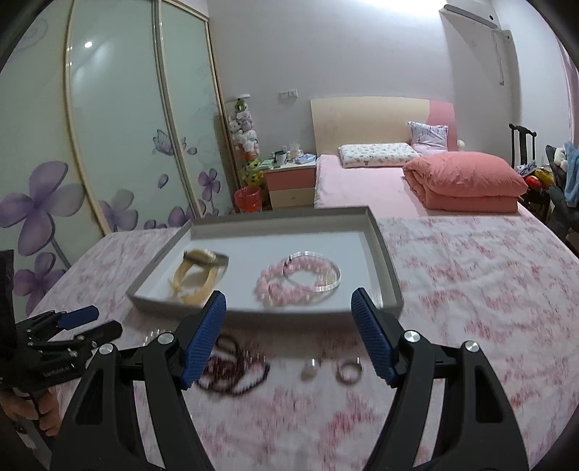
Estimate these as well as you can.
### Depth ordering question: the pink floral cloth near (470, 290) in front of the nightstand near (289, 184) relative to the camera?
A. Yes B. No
A.

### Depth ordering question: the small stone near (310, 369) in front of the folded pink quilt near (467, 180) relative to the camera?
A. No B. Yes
B.

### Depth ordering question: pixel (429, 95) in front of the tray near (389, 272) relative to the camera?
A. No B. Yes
A.

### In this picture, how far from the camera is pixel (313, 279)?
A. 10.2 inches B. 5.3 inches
A.

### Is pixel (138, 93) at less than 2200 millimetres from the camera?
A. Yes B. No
A.

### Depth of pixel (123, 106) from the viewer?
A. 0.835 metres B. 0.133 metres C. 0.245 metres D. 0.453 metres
A.

